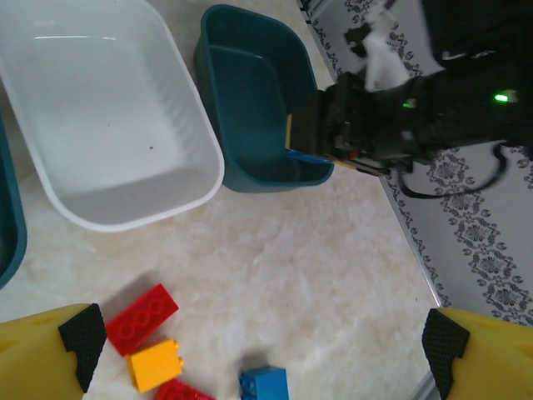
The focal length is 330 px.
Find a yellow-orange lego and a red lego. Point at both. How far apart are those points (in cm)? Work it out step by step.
Yellow-orange lego: at (156, 364), depth ≈ 28.6 cm
Red lego: at (141, 318), depth ≈ 30.2 cm
Difference in the image plane ≈ 3.9 cm
Depth difference = 30.2 − 28.6 = 1.6 cm
Straight-line distance = √(difference in the image plane² + depth difference²) = √(3.9² + 1.6²) = 4.2 cm
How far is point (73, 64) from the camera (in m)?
0.350
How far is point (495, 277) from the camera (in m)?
0.556
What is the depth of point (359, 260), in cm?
49.8
